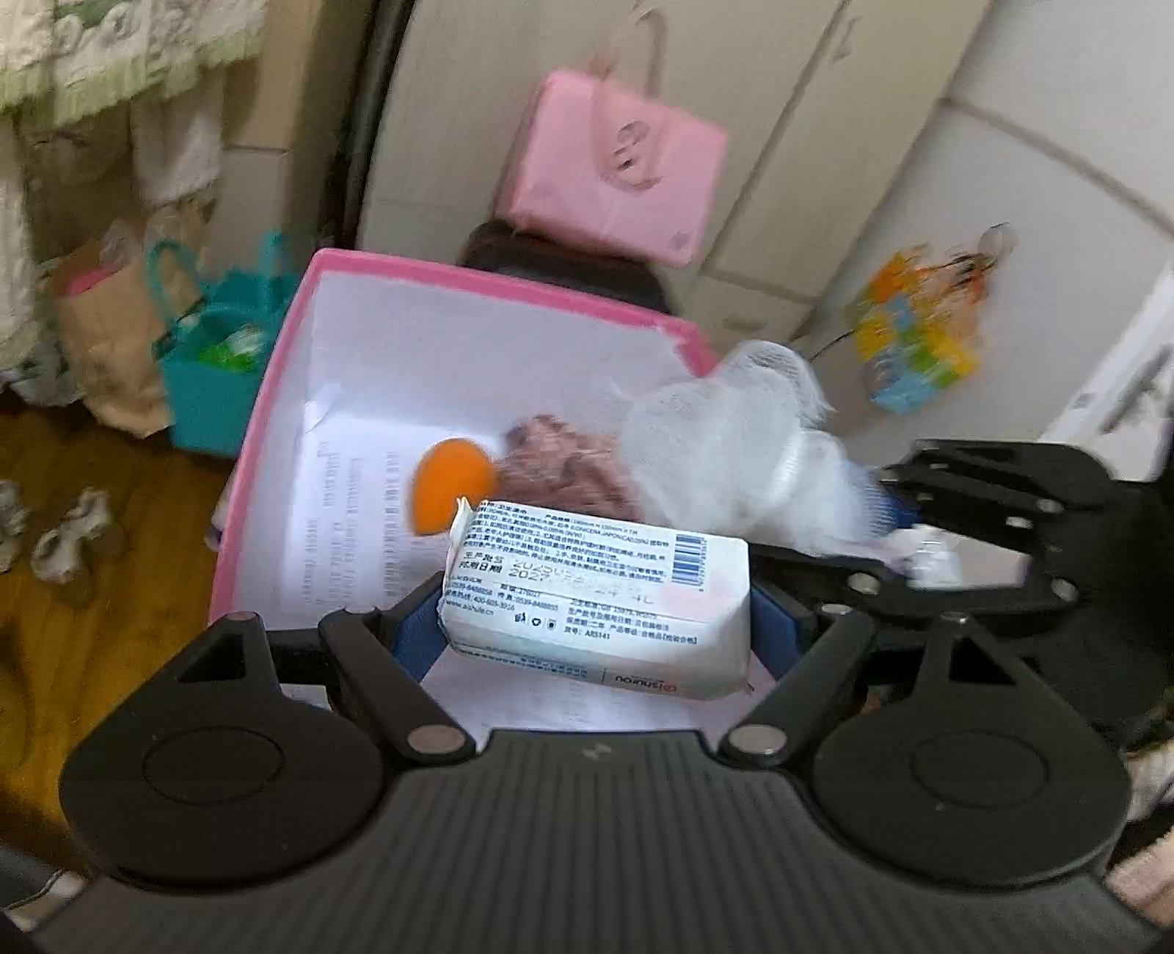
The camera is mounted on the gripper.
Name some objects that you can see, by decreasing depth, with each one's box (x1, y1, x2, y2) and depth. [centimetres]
- colorful plastic bag: [845, 225, 1013, 414]; 84.2 cm
- beige cabinet: [360, 0, 989, 350]; 83.0 cm
- pink handbag: [497, 7, 727, 266]; 75.8 cm
- beige cabinet: [208, 0, 374, 267]; 71.9 cm
- teal bag: [145, 233, 299, 457]; 67.6 cm
- brown fluffy object: [495, 415, 641, 522]; 28.5 cm
- orange ball: [410, 438, 496, 536]; 26.0 cm

